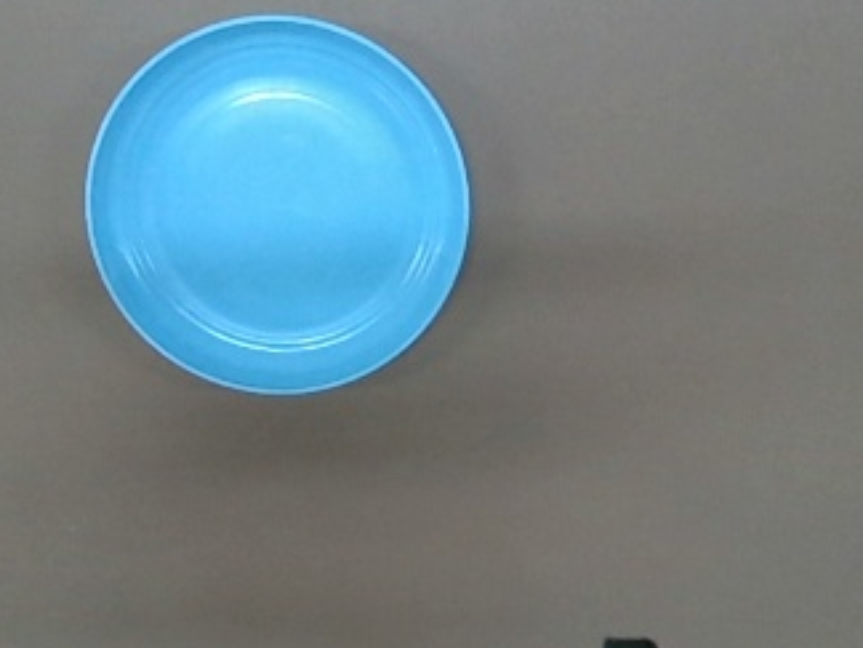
Find the true width of the empty blue plate near (278, 204). A rough figure will do.
Around 198 mm

How far is the empty blue plate near (278, 204) from where the picture was taken? A rough figure will do.
Around 546 mm

